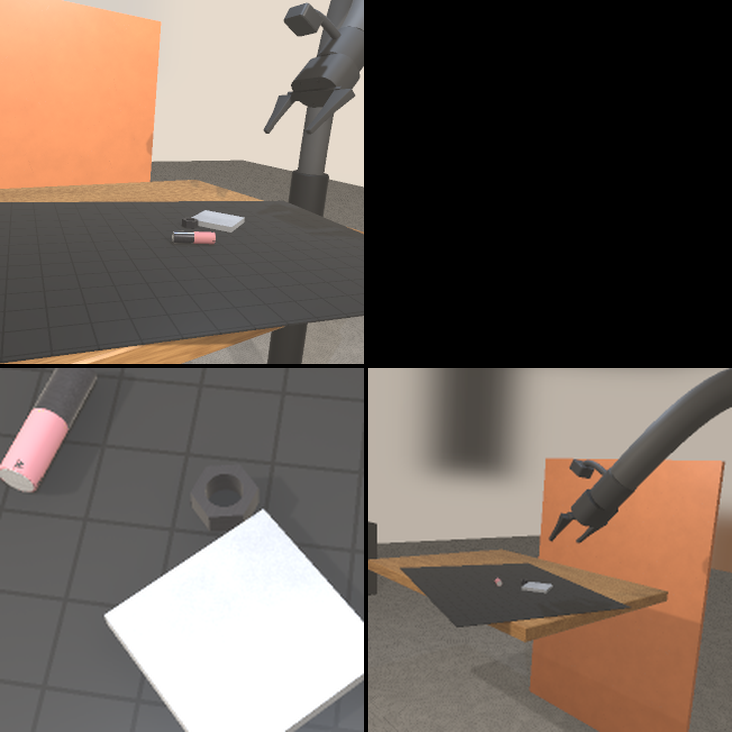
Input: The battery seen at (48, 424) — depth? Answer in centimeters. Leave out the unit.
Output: 32.9
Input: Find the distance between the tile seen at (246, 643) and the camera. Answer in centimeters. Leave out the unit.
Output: 29.4
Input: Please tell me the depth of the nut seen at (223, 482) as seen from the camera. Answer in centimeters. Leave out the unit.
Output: 32.4
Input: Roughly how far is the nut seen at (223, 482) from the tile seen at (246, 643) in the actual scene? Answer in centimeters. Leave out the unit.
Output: 5.9
